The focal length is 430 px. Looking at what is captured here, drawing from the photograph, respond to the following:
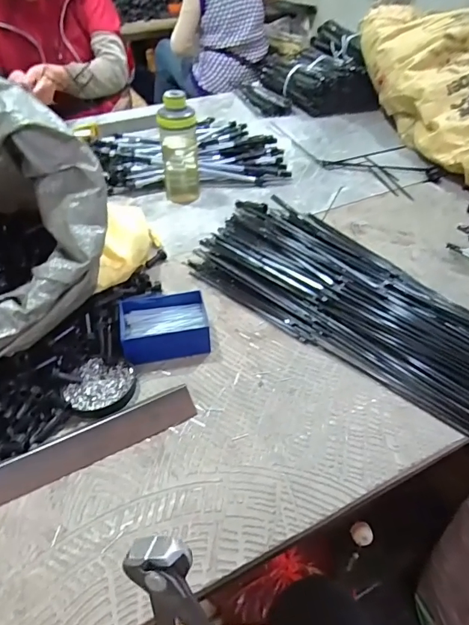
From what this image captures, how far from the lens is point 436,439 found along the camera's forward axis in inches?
17.83

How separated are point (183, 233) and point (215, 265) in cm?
16.2

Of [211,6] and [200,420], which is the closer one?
[200,420]

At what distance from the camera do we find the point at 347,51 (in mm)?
1442

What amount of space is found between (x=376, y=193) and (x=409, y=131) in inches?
12.78

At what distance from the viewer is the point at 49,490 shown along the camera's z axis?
0.424m

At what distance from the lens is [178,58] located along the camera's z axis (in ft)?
8.208

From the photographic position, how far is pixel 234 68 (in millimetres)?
2363

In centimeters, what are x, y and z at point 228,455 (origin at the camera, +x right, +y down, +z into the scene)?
(-0.7, 14.9, 44.9)

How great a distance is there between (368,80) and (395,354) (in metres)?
1.041

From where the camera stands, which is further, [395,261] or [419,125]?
[419,125]

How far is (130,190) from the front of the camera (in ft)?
2.998

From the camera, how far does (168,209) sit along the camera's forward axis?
877 mm

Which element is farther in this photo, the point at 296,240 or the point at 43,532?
the point at 296,240

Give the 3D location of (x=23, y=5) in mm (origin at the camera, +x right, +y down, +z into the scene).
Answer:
(-655, -952, 1335)

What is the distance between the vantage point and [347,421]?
0.476 meters

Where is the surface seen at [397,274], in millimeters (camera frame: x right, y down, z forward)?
(242, -56, 641)

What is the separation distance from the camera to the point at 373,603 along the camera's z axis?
961 millimetres

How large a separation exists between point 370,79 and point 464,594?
50.98 inches

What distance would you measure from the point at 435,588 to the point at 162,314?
88.5cm

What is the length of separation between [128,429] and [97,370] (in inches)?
4.06

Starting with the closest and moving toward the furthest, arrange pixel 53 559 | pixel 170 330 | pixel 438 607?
pixel 53 559
pixel 170 330
pixel 438 607

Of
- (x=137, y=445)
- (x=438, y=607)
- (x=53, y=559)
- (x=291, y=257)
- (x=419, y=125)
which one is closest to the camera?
(x=53, y=559)
